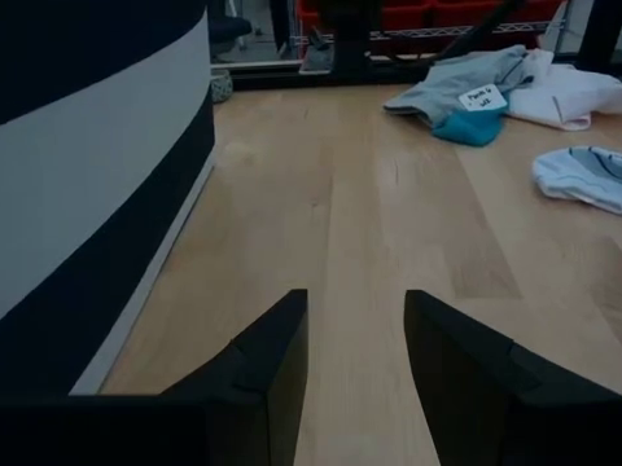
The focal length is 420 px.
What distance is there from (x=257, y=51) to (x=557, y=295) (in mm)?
3658

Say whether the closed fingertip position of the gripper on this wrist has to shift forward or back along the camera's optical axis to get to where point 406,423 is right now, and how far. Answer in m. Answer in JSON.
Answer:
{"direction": "forward", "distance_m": 0.094}

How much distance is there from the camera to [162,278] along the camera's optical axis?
30.5cm

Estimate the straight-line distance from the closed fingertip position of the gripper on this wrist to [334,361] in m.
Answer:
0.137

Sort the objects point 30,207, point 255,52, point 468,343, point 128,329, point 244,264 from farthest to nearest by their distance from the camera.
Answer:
point 255,52
point 244,264
point 128,329
point 30,207
point 468,343

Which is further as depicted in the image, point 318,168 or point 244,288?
point 318,168

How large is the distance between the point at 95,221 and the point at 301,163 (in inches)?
10.50

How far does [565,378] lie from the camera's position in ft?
0.202

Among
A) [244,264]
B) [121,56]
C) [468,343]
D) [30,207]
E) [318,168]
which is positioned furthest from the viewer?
[318,168]

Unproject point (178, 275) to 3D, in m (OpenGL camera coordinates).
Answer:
(-0.097, -0.031, -0.309)

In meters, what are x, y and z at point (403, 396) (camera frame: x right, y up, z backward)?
(0.048, -0.085, -0.215)

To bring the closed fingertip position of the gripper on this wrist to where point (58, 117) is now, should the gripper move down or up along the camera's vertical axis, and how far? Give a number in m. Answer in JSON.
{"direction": "up", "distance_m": 0.066}

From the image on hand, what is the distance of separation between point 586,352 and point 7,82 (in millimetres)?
292

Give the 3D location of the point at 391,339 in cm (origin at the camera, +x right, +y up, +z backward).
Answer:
(4.8, -6.3, -24.6)

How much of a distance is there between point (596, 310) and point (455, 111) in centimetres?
27.6

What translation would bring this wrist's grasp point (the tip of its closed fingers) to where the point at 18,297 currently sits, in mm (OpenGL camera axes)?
(-121, -3, -47)

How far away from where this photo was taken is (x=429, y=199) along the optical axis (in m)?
0.367

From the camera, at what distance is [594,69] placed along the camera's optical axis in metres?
0.601

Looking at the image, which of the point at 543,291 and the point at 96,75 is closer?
the point at 96,75

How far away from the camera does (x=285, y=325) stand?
0.082 metres

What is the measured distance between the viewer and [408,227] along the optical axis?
0.336 metres

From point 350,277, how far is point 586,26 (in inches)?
22.52

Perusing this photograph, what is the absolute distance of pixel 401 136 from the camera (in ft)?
1.589

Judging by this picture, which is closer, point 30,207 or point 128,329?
point 30,207

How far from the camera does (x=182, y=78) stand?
0.938 feet

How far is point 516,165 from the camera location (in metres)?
0.410

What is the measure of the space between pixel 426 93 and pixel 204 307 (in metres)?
0.348
